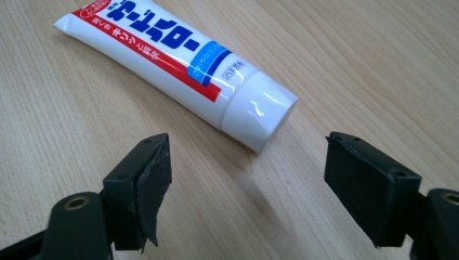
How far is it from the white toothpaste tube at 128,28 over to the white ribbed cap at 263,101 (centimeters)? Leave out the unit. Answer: 9.1
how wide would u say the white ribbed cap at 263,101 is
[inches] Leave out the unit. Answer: 1.0
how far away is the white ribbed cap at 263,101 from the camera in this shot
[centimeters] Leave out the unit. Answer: 11.3
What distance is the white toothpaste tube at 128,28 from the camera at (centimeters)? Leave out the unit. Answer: 13.7
